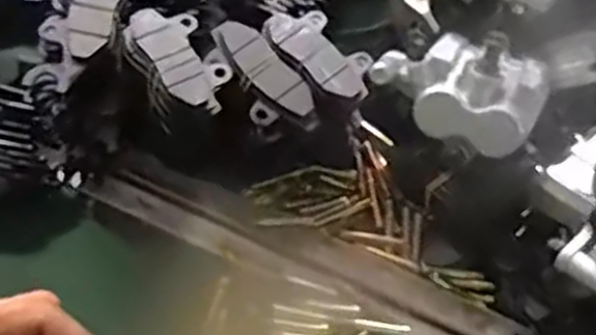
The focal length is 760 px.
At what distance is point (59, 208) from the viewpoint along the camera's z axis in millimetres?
470

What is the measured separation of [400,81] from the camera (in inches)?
17.94

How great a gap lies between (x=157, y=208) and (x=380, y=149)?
0.507 feet

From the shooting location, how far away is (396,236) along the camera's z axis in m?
0.485

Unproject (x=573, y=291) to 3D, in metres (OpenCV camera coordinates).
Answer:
(0.176, 0.079, 0.492)

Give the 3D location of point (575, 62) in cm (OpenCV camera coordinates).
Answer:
(17.5, -6.6, 48.5)

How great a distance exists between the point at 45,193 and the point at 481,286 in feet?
0.907

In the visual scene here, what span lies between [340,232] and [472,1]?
18.8 centimetres

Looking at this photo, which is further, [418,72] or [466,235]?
[466,235]

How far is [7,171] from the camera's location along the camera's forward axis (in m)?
0.442

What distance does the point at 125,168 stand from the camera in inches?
19.25

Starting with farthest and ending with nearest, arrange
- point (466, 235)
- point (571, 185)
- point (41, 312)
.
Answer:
point (466, 235), point (571, 185), point (41, 312)

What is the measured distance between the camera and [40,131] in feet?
1.537

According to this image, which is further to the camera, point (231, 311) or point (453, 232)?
point (453, 232)

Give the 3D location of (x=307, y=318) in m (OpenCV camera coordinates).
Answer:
(0.005, 0.090, 0.451)

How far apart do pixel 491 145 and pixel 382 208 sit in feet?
0.280

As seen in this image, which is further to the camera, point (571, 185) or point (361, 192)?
point (361, 192)

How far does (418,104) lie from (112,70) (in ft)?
0.610

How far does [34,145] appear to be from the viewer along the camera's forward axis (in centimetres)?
46.1

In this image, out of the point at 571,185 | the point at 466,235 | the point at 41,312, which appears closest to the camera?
the point at 41,312

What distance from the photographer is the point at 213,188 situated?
0.487 m

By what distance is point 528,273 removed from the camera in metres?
0.494

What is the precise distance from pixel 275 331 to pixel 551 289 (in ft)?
0.594
